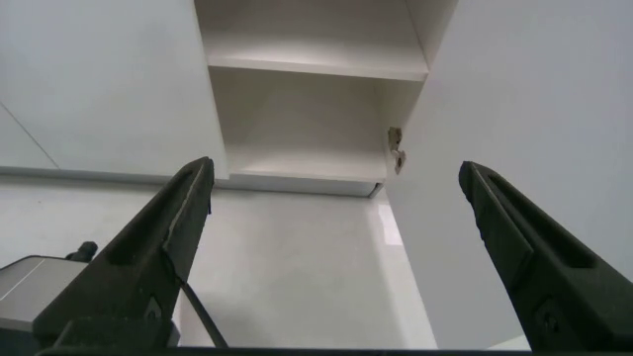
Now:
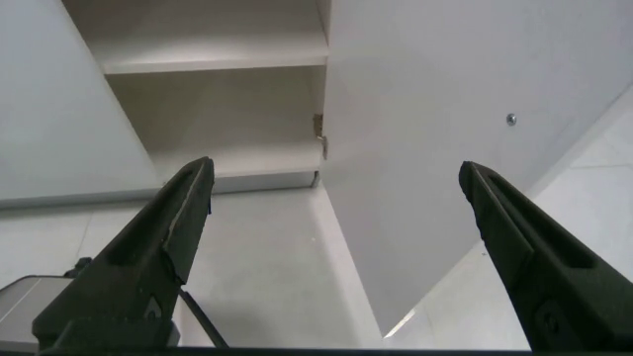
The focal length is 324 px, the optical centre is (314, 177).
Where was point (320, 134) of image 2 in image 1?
[396, 149]
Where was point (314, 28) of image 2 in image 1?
[410, 43]
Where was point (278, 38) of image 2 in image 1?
[376, 49]
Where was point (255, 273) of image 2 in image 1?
[308, 276]
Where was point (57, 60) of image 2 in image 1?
[172, 47]
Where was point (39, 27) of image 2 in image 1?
[166, 14]
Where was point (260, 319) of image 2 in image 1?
[310, 323]
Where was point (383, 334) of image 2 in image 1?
out of view
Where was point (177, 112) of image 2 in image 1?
[246, 106]
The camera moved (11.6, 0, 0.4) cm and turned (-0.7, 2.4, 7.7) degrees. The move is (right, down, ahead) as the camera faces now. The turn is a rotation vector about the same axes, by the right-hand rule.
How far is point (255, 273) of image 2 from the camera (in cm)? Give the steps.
Match in image 1: (308, 276)
Lens distortion: small
With the camera's turn undone = (308, 276) rotated by (0.7, -2.4, -7.7) degrees = (308, 273)
Shift in x = 308 − 255 = 53 px
Pixels from centre = 308 − 314 = -6 px
Depth = (focal length × move right − pixels from centre × move ahead) / shift = (324 × 11.6 − (-6) × 0.4) / 53 = (3758.4 − (-2.4)) / 53 = 3760.8 / 53 = 71.0 cm
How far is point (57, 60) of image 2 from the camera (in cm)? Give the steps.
Match in image 1: (172, 47)
Lens distortion: small
With the camera's turn undone = (172, 47) rotated by (0.7, -2.4, -7.7) degrees = (138, 61)
Shift in x = 138 − 57 = 81 px
Pixels from centre = 138 − 314 = -176 px
Depth = (focal length × move right − pixels from centre × move ahead) / shift = (324 × 11.6 − (-176) × 0.4) / 81 = (3758.4 − (-70.4)) / 81 = 3828.8 / 81 = 47.3 cm
